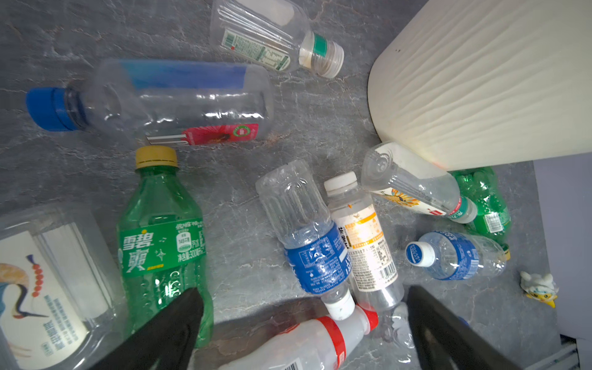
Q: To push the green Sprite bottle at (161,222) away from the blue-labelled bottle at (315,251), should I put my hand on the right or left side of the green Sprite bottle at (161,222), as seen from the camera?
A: Right
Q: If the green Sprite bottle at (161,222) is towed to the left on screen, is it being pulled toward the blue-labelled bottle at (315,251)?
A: No
